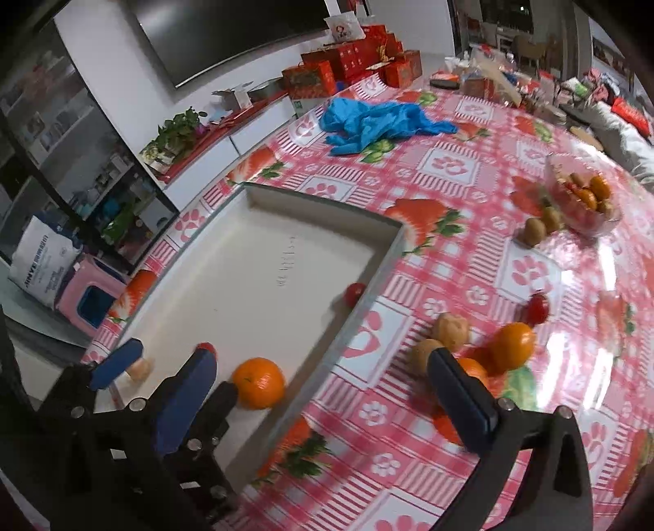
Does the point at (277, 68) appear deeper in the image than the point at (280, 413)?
Yes

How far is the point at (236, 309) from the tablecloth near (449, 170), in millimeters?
roughly 297 mm

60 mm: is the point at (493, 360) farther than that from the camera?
Yes

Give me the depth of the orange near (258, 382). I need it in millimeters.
Around 158 mm.

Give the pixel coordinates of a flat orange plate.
I don't see the flat orange plate anywhere in the frame.

